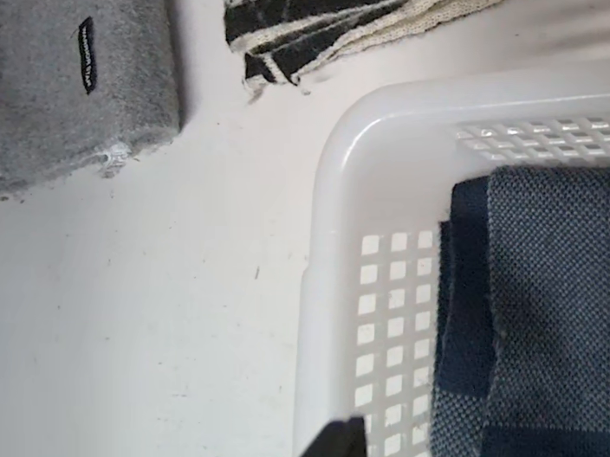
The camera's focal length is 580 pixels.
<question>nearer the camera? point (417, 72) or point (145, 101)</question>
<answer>Point (417, 72).</answer>
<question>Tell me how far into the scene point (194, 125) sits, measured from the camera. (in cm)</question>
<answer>45.5 cm.</answer>
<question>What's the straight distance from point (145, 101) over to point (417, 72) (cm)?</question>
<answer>19.9 cm.</answer>
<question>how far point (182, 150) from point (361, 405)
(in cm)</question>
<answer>27.6 cm.</answer>
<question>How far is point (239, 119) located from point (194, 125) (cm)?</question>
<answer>4.5 cm.</answer>
